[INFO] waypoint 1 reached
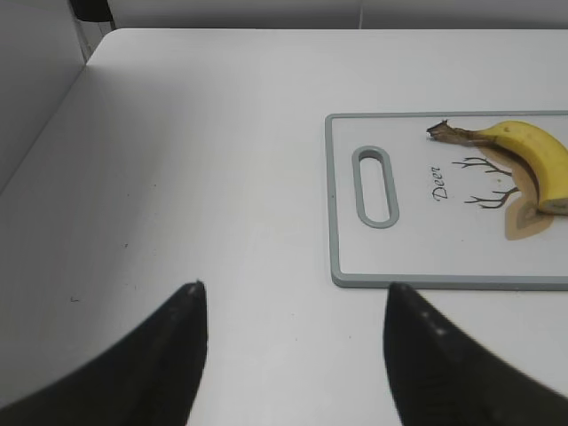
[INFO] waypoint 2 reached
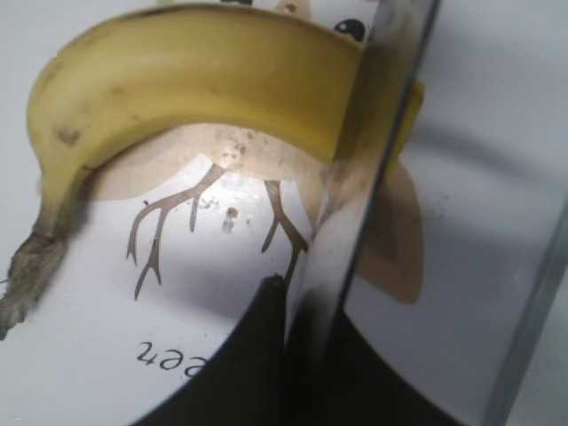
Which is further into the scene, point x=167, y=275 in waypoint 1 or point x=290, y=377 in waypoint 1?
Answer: point x=167, y=275 in waypoint 1
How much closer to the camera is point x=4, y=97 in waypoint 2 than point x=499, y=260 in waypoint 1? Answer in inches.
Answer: 9.3 inches
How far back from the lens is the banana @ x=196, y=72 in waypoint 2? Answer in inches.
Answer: 4.6 inches
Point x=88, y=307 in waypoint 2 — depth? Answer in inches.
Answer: 6.3 inches
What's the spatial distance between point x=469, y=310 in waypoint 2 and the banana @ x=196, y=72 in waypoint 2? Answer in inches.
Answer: 4.8 inches
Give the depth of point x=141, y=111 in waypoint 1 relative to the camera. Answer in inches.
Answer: 21.4 inches
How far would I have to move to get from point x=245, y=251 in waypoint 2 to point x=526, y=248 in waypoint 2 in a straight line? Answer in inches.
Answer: 3.8 inches
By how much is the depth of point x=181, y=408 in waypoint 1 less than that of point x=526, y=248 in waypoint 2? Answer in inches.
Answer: 2.0 inches
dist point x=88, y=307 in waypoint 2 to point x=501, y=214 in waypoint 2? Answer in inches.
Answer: 5.9 inches
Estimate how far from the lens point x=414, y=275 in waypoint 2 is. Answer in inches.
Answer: 6.0 inches
